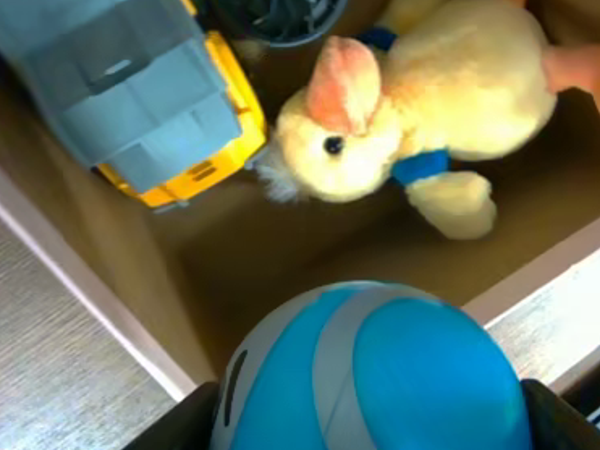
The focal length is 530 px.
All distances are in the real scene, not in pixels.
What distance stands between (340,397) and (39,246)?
91mm

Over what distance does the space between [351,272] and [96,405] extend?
13.9 cm

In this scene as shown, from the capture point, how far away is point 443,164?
0.191 m

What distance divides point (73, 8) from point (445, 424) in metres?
0.136

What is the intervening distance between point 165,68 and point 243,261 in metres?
0.123

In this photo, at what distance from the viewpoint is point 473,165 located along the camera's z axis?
22.9 cm

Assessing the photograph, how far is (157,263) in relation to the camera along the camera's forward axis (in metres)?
0.213

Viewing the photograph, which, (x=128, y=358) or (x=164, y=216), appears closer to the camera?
(x=164, y=216)

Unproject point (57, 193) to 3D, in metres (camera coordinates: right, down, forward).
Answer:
(-0.065, -0.009, 0.154)

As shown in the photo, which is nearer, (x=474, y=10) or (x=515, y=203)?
(x=474, y=10)

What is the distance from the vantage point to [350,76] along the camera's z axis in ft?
0.545

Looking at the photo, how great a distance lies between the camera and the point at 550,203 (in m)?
0.198

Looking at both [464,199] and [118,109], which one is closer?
[118,109]

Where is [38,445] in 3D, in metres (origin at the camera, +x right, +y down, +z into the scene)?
(-0.122, 0.104, 0.267)

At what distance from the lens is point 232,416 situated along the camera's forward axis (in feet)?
0.255

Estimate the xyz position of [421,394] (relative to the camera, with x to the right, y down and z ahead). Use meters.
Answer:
(0.017, 0.024, 0.073)

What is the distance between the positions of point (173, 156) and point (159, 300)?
0.173 feet

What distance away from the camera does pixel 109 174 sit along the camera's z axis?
166 millimetres

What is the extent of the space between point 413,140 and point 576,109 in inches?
3.06

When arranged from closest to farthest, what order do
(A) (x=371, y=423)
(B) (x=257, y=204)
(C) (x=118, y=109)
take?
(A) (x=371, y=423) → (C) (x=118, y=109) → (B) (x=257, y=204)

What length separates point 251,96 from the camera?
0.605 feet

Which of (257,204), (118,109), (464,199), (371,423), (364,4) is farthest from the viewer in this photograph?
(257,204)

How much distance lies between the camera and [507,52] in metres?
0.173
